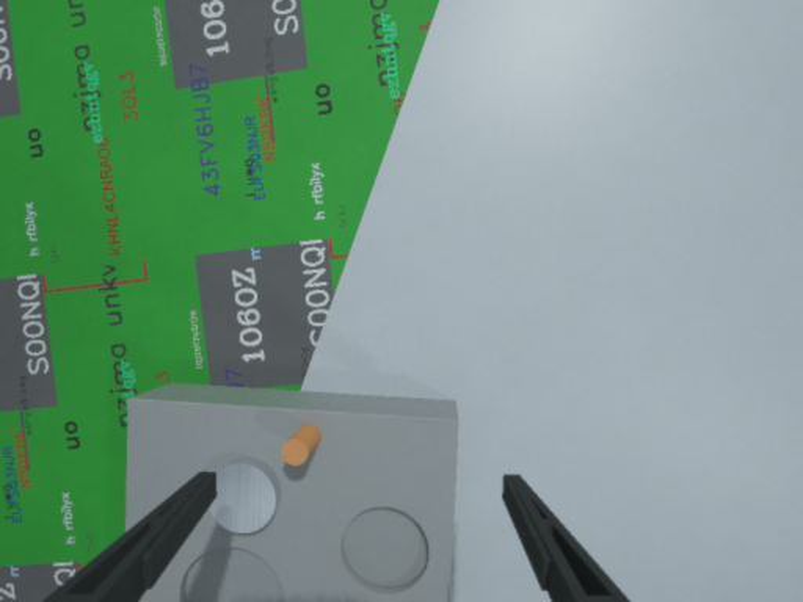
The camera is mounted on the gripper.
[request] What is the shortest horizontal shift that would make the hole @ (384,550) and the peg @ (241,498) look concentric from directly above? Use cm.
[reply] 6.5 cm.
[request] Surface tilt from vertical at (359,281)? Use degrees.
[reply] 90°.
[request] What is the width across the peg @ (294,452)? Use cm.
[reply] 1.1 cm.
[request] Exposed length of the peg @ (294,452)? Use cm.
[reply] 1.9 cm.
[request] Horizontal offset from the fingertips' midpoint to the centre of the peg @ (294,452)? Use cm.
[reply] 3.0 cm.
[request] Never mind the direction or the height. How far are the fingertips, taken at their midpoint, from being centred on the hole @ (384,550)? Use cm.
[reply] 4.8 cm.
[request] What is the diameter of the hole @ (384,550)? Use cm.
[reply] 3.9 cm.
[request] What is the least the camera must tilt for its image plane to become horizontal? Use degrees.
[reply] 5°.
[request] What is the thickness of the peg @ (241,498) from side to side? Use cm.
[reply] 3.0 cm.
